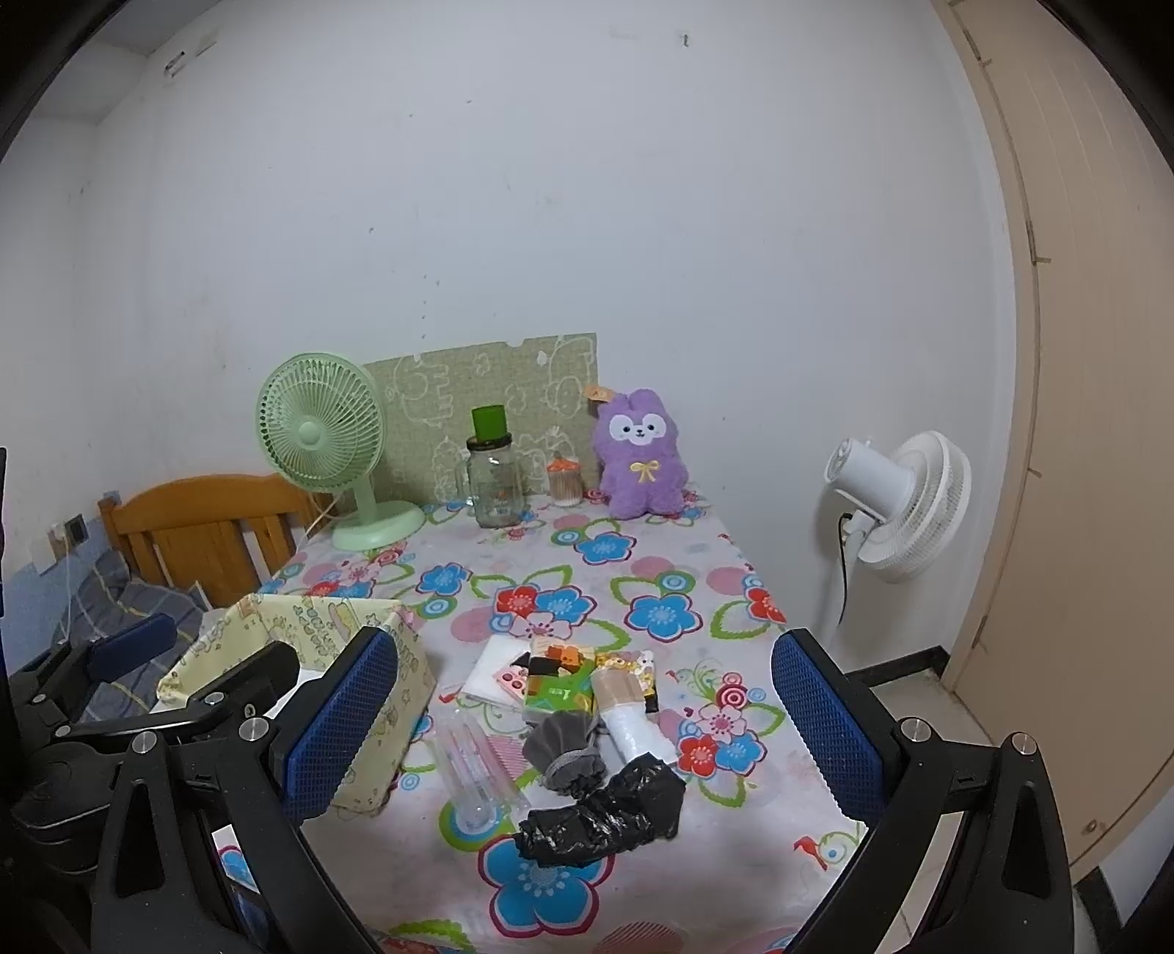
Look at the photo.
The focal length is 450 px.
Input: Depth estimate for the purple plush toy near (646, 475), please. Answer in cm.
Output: around 67.6cm
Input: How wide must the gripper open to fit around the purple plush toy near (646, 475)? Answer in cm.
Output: around 12.4cm
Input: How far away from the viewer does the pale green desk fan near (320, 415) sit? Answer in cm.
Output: around 54.3cm
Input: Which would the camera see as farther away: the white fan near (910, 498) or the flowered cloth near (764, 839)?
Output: the white fan
